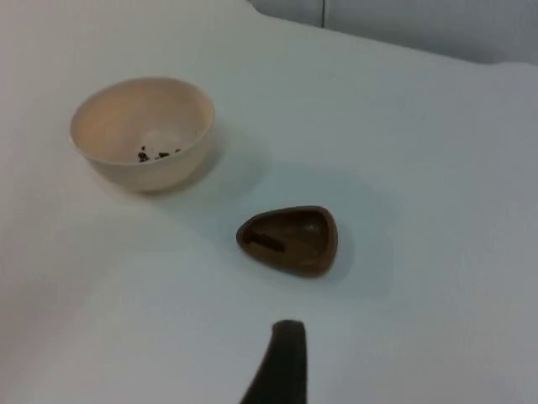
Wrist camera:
From this photo, how wide is the cup @ (290, 240)? Answer: approximately 62 millimetres
Along whichever side is longest, how long is the cup @ (290, 240)? Answer: approximately 94 millimetres
Estimate the bowl @ (144, 131)'s real width, not how big it looks in the image. Answer: approximately 140 millimetres
I want to know how far the bowl @ (144, 131) is from the camera. Answer: approximately 594 millimetres
